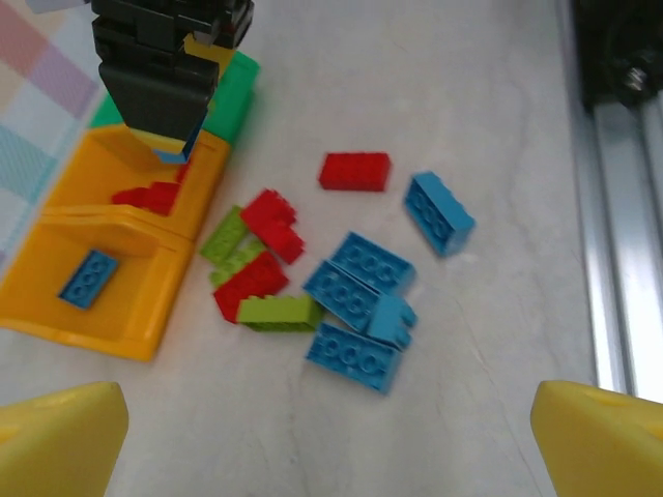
Q: Based on the wrist camera image, which vertical direction must the end effector shift to point directly at the bright green plastic bin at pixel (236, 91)?
A: Up
Q: What forward distance along the gripper's axis separates the fingertips from the bright green plastic bin? Roughly is fine.
A: Approx. 0.43 metres
Q: Where's the bright green plastic bin relative to the claw, left or right?
A: Left
